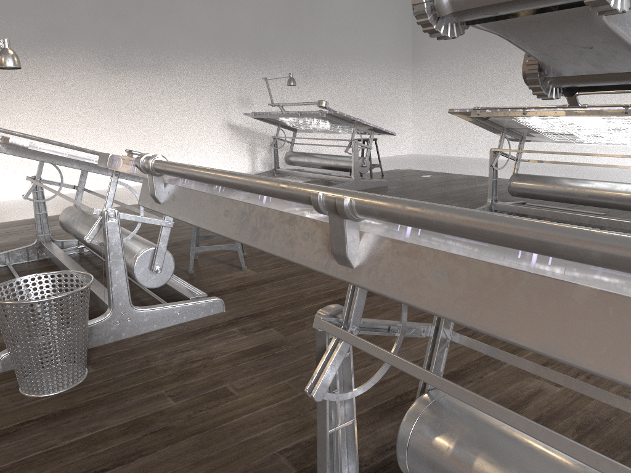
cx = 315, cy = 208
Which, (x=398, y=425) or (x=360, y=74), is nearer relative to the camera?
(x=398, y=425)

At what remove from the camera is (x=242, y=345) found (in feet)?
7.50

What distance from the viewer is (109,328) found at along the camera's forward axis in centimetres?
235

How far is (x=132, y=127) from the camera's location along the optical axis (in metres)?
7.29

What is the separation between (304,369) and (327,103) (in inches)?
160

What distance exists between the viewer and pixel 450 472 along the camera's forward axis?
102 cm

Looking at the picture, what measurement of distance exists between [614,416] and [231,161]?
23.0 ft

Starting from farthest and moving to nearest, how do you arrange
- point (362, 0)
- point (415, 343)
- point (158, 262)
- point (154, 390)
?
point (362, 0) → point (158, 262) → point (415, 343) → point (154, 390)

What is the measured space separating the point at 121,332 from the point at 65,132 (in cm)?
519

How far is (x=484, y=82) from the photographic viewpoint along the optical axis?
29.4ft

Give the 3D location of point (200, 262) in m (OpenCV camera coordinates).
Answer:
(-0.75, 0.36, 3.55)

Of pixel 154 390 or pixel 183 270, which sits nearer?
pixel 154 390

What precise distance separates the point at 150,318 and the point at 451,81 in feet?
26.7

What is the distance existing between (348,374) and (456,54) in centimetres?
902

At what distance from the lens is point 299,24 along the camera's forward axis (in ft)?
28.3

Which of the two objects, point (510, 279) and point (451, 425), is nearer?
point (510, 279)

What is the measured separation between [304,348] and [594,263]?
2.08m

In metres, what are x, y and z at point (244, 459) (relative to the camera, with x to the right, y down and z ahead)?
(-0.20, 0.71, 1.55)

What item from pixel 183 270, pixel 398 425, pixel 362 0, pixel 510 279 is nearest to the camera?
pixel 510 279

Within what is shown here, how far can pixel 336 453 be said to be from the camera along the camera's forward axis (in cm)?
114

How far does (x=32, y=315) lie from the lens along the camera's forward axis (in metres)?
2.72

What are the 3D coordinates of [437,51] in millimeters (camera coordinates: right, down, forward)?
(2153, -2772, 9655)

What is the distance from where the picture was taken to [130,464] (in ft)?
5.06
